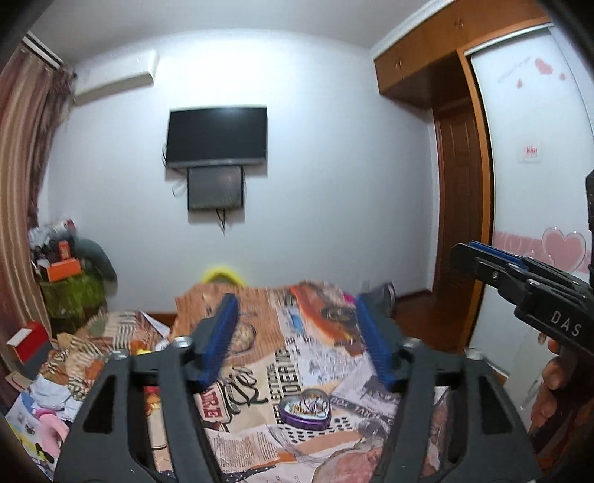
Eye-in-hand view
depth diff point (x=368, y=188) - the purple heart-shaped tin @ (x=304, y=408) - 1.53 metres
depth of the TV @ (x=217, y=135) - 1.43 metres
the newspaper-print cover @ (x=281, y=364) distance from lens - 0.52 metres
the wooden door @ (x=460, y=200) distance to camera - 1.74 metres
